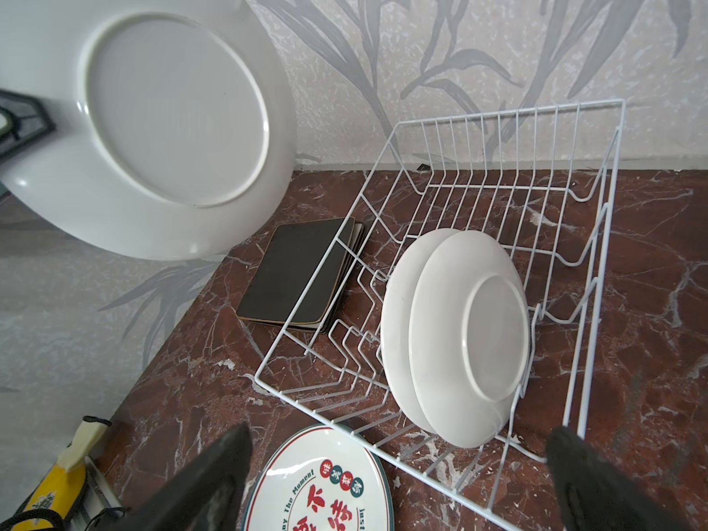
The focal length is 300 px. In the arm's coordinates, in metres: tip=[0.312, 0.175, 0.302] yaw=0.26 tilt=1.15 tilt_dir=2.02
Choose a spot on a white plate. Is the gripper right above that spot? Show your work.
White plate: pixel (321, 482)
Going straight down, the gripper lands at: (497, 486)
Error right in the image ≈ -0.211 m
Error up in the image ≈ 0.009 m
Image right, in the arm's axes = (cos(yaw), sin(yaw)) = (cos(0.26), sin(0.26)) = (0.966, 0.257)
Image up, in the arm's axes = (-sin(yaw), cos(yaw)) = (-0.257, 0.966)
Move = error right × image right + error up × image up = -0.211 × (0.966, 0.257) + 0.009 × (-0.257, 0.966) = (-0.206, -0.046) m
New position = tip + move = (0.312, 0.175) + (-0.206, -0.046) = (0.106, 0.129) m
Distance to move = √((-0.206)² + (-0.046)²) = 0.211 m
Lined up (within 0.02 m)? 0.211 ≥ 0.02, so no
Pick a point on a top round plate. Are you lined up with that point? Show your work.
Top round plate: pixel (162, 168)
Going straight down, the gripper lands at: (497, 486)
Error right in the image ≈ -0.123 m
Error up in the image ≈ 0.131 m
Image right, in the arm's axes = (cos(yaw), sin(yaw)) = (cos(0.26), sin(0.26)) = (0.966, 0.257)
Image up, in the arm's axes = (-sin(yaw), cos(yaw)) = (-0.257, 0.966)
Move = error right × image right + error up × image up = -0.123 × (0.966, 0.257) + 0.131 × (-0.257, 0.966) = (-0.152, 0.095) m
New position = tip + move = (0.312, 0.175) + (-0.152, 0.095) = (0.160, 0.270) m
Distance to move = √((-0.152)² + 0.095²) = 0.179 m
Lined up (within 0.02 m)? 0.179 ≥ 0.02, so no
